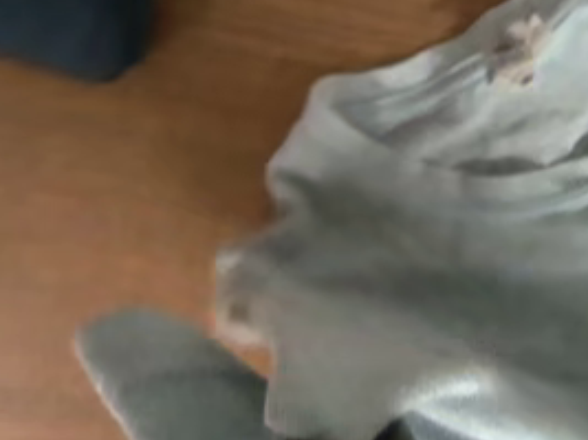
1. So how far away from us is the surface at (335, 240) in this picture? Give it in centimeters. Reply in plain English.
It's 27.2 cm away.
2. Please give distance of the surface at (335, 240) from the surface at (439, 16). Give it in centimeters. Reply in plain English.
About 9.4 cm, straight-line.
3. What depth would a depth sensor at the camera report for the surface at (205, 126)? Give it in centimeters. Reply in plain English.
Roughly 27.1 cm from the viewpoint.
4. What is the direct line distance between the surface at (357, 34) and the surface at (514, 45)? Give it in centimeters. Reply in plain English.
Around 5.9 cm, point to point.
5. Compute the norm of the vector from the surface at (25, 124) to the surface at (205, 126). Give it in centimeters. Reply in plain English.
Around 6.6 cm.
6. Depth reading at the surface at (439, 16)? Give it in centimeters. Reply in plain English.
Close to 26.4 cm.
